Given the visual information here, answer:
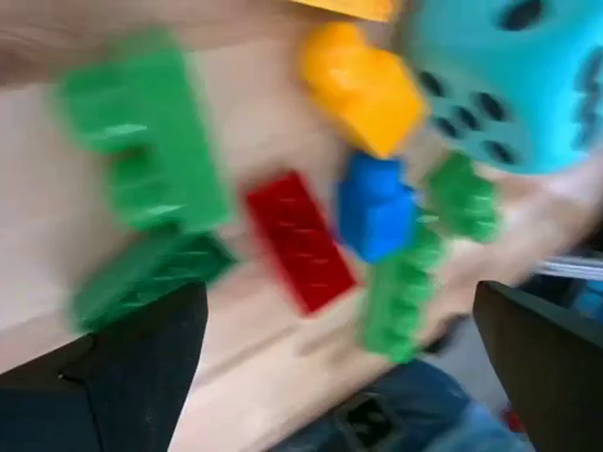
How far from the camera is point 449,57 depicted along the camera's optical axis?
0.165 metres

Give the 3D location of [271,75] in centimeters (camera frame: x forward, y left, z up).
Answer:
(16.8, 1.2, 6.2)

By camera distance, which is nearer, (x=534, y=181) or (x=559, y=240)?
(x=534, y=181)

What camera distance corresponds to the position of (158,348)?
7.8cm

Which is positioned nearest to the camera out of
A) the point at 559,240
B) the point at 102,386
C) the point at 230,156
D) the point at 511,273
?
the point at 102,386

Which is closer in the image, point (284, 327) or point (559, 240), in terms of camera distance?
point (284, 327)

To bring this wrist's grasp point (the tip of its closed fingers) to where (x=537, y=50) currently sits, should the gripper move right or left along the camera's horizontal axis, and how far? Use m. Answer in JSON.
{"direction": "right", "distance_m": 0.071}

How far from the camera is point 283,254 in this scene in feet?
0.622

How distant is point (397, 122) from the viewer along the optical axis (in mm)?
177

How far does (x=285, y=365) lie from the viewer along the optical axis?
293mm

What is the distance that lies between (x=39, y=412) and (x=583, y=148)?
8.34 inches

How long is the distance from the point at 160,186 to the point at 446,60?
0.125 metres

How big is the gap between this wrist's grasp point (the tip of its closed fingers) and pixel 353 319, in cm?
21.1

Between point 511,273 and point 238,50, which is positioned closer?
point 238,50

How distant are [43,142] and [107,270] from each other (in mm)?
56

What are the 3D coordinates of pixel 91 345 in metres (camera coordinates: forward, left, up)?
(0.069, 0.035, -0.020)

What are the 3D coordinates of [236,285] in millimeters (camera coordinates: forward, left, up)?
(221, 35, -32)

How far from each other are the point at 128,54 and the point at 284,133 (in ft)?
0.273

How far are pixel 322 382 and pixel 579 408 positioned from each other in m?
0.287

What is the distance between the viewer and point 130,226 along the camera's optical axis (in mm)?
141

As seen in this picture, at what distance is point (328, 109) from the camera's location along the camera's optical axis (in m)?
0.173

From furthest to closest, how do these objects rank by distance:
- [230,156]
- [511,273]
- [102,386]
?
[511,273]
[230,156]
[102,386]

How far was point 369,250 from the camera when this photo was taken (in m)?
0.219

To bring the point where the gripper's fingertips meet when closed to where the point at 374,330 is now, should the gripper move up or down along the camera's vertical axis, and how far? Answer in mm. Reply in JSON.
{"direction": "down", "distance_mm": 59}

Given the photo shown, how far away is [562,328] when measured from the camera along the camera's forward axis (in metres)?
0.075

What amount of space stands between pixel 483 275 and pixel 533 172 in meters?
0.254

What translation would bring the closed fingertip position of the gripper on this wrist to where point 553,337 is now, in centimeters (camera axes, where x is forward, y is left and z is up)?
(-3.3, -3.6, -0.1)
